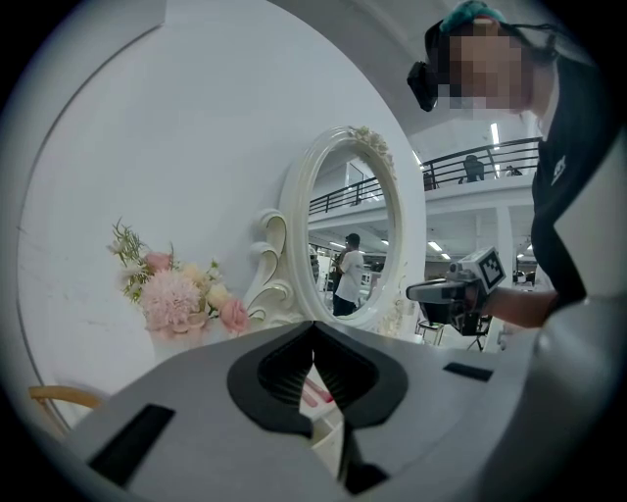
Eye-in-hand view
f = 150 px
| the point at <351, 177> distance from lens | 455 millimetres |
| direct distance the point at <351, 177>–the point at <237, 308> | 481 millimetres |
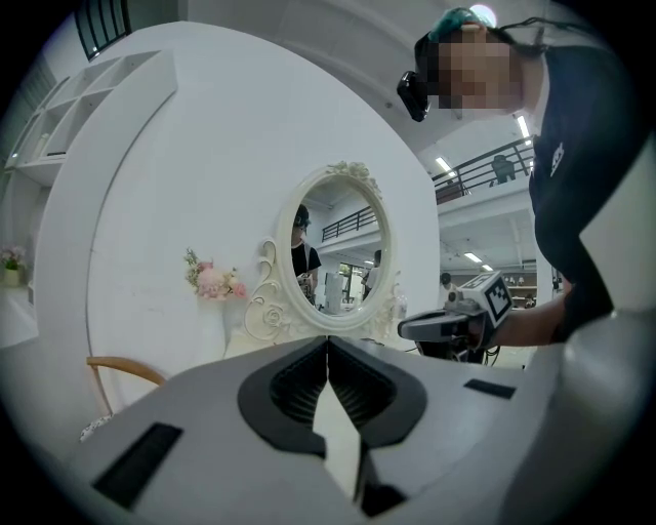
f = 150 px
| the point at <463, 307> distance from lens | 207 millimetres |
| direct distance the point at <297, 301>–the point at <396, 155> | 1123 millimetres |
